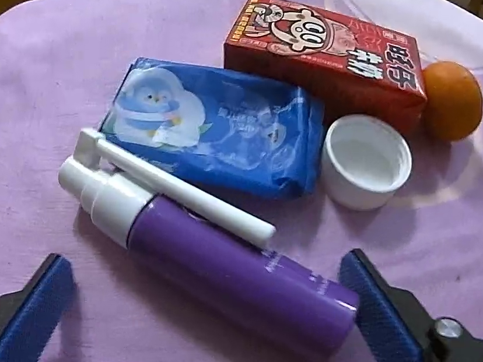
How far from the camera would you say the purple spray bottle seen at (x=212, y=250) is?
4.1 inches from the camera.
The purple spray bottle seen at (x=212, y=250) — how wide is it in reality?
It's about 1.2 inches across.
